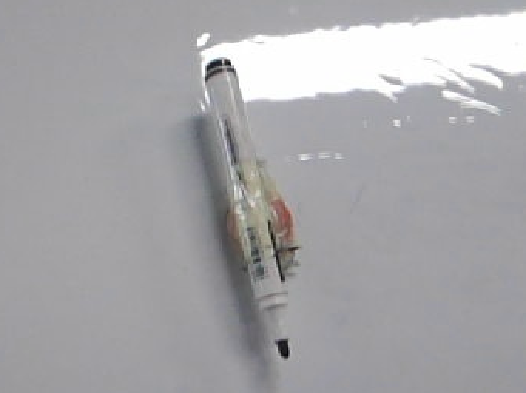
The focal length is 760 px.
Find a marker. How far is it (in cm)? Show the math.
Location: (261, 228)
Edges: (205, 68), (288, 302)
Span in the image = sqrt((288 - 205)^2 + (302 - 68)^2) = 248 px
True span: about 11.3 cm
Depth = focal length * true span / span in the image = 760 * 11.3 / 248 = 34.6 cm
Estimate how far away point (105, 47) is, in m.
0.373
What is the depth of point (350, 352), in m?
0.337
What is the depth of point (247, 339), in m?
0.336
